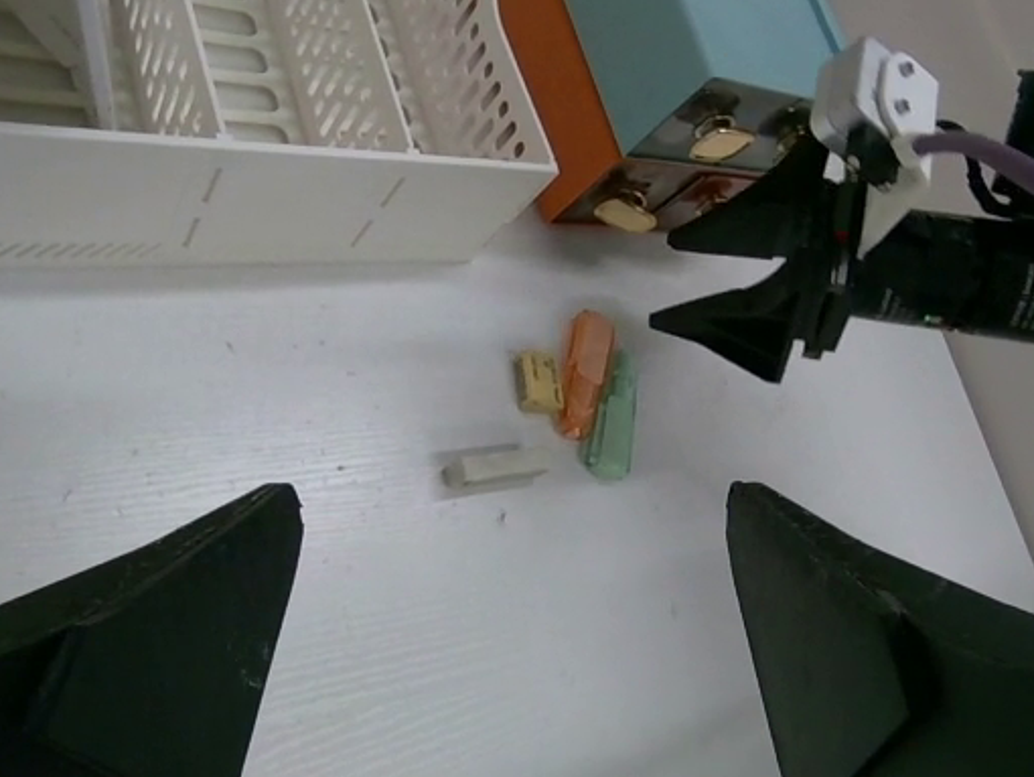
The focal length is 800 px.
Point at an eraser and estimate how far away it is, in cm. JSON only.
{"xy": [538, 382], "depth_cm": 43.6}
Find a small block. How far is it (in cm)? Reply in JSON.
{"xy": [491, 465], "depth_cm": 39.5}
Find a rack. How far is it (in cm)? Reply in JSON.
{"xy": [189, 179], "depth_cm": 29.4}
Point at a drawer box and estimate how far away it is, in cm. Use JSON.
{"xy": [666, 37], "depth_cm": 40.4}
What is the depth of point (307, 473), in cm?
35.4
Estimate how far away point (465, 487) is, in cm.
39.8
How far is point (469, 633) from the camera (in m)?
0.37
